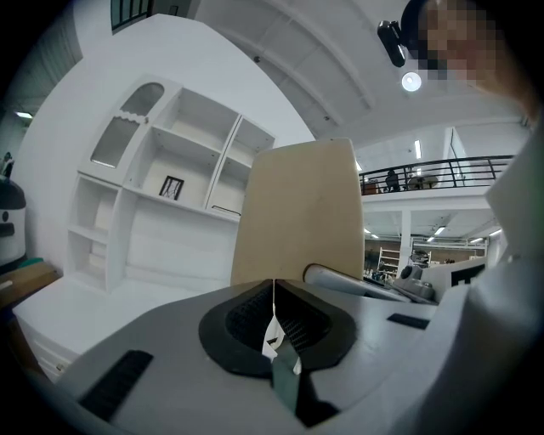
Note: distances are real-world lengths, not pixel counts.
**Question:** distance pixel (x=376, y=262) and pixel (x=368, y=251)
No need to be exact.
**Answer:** Looks like 75 centimeters.

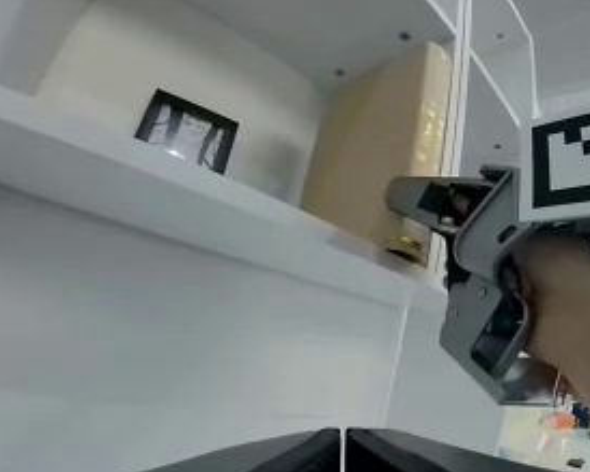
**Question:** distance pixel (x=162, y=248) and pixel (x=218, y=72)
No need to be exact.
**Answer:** Looks like 25 centimeters.

